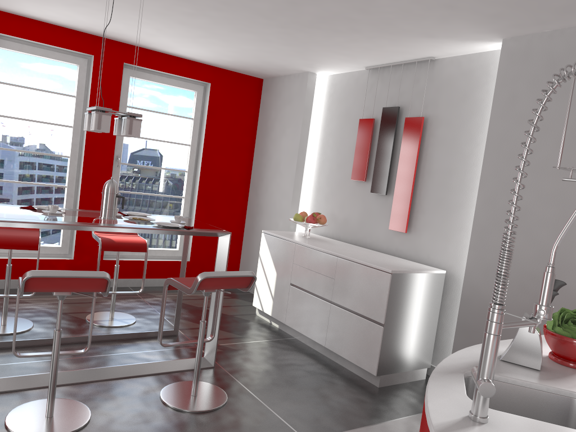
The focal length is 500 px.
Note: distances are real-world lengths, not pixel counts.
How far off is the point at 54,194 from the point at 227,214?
1.95m

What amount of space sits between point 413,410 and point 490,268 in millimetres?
1100

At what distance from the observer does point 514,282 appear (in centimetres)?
330

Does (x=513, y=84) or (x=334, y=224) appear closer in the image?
(x=513, y=84)

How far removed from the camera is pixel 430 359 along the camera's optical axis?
3.96 meters

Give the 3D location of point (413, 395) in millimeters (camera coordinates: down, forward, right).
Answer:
(1300, 3620, 912)

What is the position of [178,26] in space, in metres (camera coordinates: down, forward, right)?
(-1.63, 4.28, -0.94)

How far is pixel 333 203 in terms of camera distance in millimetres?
5218

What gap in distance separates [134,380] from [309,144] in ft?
10.8

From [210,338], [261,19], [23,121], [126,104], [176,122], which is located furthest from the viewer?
[176,122]

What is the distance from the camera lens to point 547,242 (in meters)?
3.14

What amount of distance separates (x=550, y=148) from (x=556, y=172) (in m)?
0.16

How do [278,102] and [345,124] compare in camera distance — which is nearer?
[345,124]

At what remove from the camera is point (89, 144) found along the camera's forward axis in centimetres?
514

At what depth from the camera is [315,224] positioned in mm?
4730

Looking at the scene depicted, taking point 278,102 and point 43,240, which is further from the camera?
point 278,102

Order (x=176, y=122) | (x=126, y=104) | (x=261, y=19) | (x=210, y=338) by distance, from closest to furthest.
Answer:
(x=210, y=338)
(x=261, y=19)
(x=126, y=104)
(x=176, y=122)

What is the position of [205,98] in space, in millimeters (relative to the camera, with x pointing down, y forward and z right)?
(-1384, 5886, -979)

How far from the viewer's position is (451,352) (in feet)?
12.0

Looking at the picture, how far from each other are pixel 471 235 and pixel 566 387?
2045mm

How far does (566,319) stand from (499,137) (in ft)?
6.01

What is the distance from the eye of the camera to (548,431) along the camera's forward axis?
1293mm

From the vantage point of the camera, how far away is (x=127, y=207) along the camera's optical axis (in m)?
5.57
